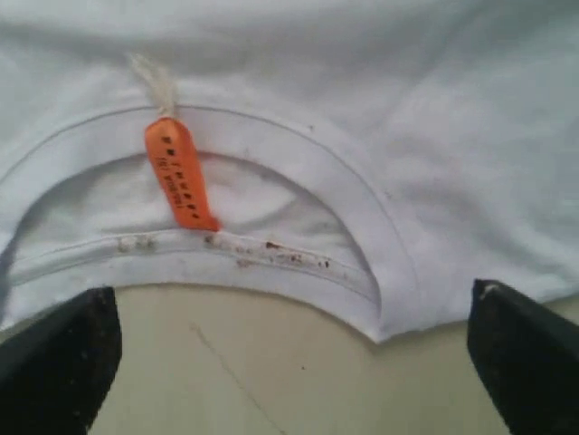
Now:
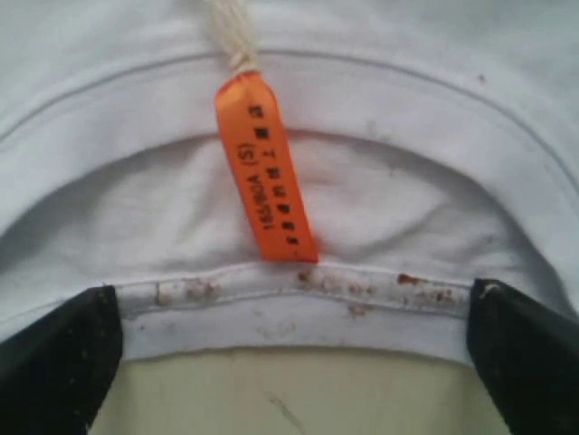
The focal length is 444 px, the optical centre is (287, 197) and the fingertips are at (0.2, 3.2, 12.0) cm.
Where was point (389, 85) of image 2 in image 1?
[256, 128]
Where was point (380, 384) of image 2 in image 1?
[262, 315]
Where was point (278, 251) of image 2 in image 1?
[188, 222]
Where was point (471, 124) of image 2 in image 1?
[305, 154]
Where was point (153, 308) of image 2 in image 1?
[117, 254]
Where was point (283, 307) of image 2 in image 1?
[197, 258]
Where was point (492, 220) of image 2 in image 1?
[325, 213]
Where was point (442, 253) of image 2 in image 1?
[294, 231]
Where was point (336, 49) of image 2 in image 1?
[225, 107]
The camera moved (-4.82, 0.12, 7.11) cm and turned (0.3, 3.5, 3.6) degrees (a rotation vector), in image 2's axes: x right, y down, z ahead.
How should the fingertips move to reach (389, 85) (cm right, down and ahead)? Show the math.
Match in image 1: (256, 128)
Lens distortion: small
Corrected for the turn = (256, 128) rotated by (-0.3, -3.5, -3.6) degrees = (224, 133)
Disparity in x = 224 - 389 = -165 px
Pixels from centre = 224 - 287 = -63 px
Depth = (focal length * move right - pixels from centre * move ahead) / disparity = (444 * (-4.82) - (-63) * 7.11) / (-165) = (-2140.08 - (-447.93)) / (-165) = -1692.15 / (-165) = 10.3 cm
Right of the camera = (x - centre x) * depth / focal length = (389 - 287) * 10.3 / 444 = 2.4 cm
Down from the camera = (y - centre y) * depth / focal length = (85 - 197) * 10.3 / 444 = -2.6 cm
From the fingertips = (right, down, depth) - fingertips = (2.4, -2.6, 10.3) - (0.2, 3.2, 12.0) = (2.2, -5.8, -1.7) cm
Between the fingers? no
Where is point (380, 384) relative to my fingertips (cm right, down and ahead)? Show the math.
Match in image 1: (262, 315)
Lens distortion: small
Corrected for the turn = (262, 315) rotated by (-0.3, -3.5, -3.6) degrees = (242, 320)
Disparity in x = 242 - 380 = -138 px
Pixels from centre = 242 - 287 = -45 px
Depth = (focal length * move right - pixels from centre * move ahead) / disparity = (444 * (-4.82) - (-45) * 7.11) / (-138) = (-2140.08 - (-319.95)) / (-138) = -1820.13 / (-138) = 13.2 cm
Right of the camera = (x - centre x) * depth / focal length = (380 - 287) * 13.2 / 444 = 2.8 cm
Down from the camera = (y - centre y) * depth / focal length = (384 - 197) * 13.2 / 444 = 5.6 cm
From the fingertips = (right, down, depth) - fingertips = (2.8, 5.6, 13.2) - (0.2, 3.2, 12.0) = (2.6, 2.4, 1.2) cm
Between the fingers? no
